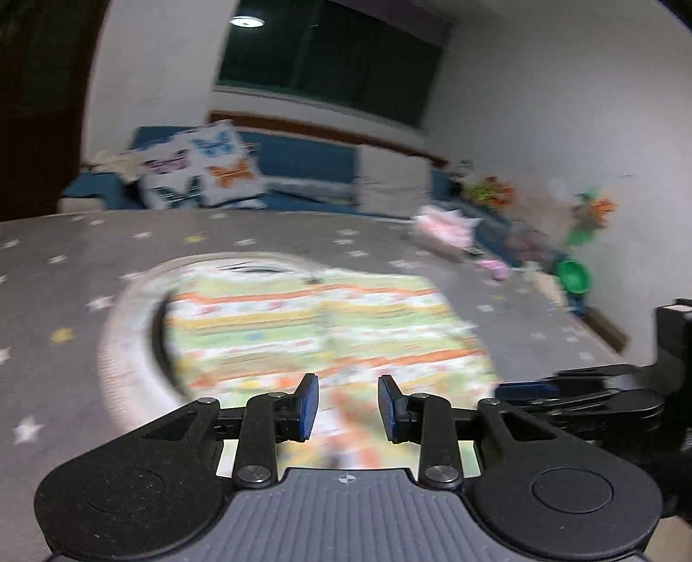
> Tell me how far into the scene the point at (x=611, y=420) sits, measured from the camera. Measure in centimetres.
14.3 centimetres
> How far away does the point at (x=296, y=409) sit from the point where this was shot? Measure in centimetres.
10.3 centimetres
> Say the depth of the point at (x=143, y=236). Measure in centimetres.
39.9 centimetres
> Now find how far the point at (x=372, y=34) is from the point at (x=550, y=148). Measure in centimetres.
186.0 centimetres
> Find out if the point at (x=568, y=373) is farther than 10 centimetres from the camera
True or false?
True
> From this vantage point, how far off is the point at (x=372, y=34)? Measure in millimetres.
2172 millimetres
